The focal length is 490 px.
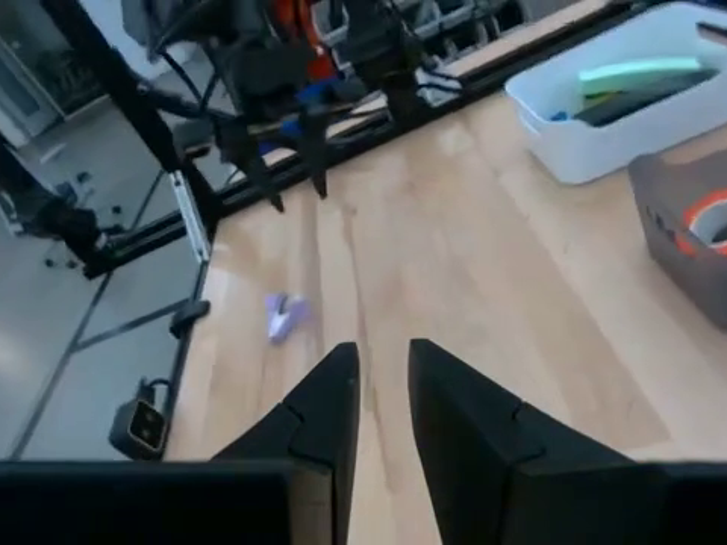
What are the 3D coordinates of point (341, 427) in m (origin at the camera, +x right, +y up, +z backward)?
(-0.003, -0.021, -0.066)

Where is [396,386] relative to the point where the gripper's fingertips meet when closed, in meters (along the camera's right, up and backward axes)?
(0.024, -0.081, -0.320)

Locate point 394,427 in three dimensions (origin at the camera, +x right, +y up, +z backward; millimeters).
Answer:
(25, -127, -400)

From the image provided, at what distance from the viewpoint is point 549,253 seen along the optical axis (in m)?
0.469

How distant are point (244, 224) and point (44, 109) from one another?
15.089ft

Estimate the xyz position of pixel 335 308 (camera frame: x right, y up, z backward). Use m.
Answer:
(-0.032, -0.039, -0.534)

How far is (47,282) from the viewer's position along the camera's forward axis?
123.26 inches

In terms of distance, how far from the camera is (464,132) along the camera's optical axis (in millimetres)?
690

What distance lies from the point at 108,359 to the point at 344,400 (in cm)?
247.9

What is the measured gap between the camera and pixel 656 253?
0.403 metres

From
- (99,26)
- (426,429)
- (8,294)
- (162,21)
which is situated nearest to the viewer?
(426,429)

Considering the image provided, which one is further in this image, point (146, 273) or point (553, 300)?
point (146, 273)

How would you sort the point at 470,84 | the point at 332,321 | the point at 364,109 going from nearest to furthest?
the point at 332,321 < the point at 470,84 < the point at 364,109

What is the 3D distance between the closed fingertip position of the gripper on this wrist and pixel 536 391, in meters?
0.302

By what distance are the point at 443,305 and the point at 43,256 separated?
389.5 cm

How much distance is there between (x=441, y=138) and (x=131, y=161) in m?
3.134

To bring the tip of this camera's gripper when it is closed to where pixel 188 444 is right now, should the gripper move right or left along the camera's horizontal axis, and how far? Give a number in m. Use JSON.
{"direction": "left", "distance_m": 0.179}

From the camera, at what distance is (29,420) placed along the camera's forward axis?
2.089 m

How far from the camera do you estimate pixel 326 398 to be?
7.4cm

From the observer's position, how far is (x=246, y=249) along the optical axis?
70.8 centimetres

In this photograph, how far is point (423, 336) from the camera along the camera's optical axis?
45.7cm

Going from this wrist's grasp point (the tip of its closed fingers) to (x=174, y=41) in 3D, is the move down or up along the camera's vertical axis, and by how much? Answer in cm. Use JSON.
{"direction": "up", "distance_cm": 20.3}

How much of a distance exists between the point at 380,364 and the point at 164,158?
19.56 inches

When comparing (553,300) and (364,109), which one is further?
(364,109)

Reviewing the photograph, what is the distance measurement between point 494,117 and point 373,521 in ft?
1.790

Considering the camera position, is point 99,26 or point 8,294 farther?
point 8,294

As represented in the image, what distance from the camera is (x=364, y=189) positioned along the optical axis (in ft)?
2.266
